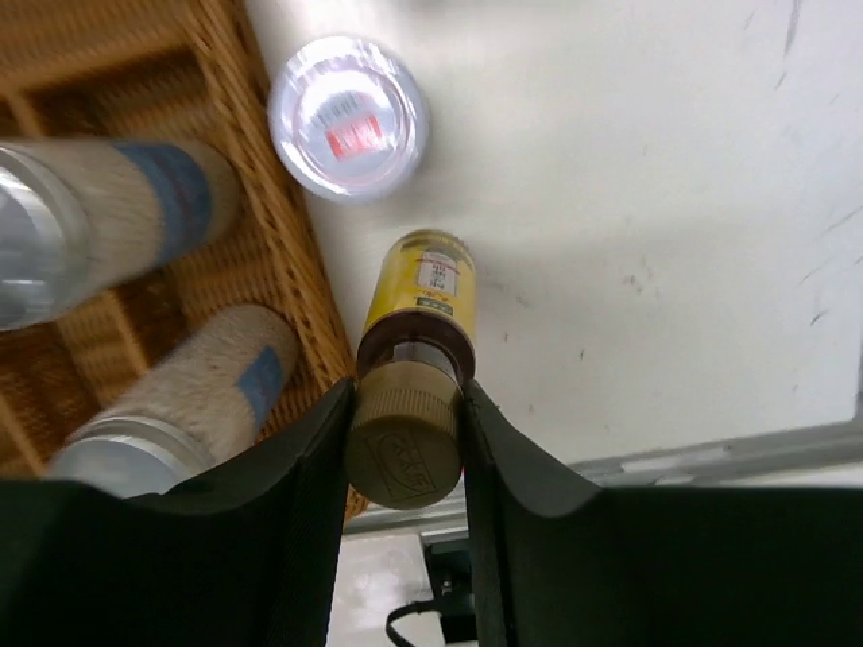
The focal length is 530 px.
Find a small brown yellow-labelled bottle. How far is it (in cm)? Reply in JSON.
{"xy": [414, 356], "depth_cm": 14.9}
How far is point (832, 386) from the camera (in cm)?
35.1
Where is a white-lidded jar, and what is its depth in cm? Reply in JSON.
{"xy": [97, 212], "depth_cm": 17.8}
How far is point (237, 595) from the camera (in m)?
0.06
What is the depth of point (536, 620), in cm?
6.1
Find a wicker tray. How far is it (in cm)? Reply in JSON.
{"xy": [91, 68], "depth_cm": 23.1}
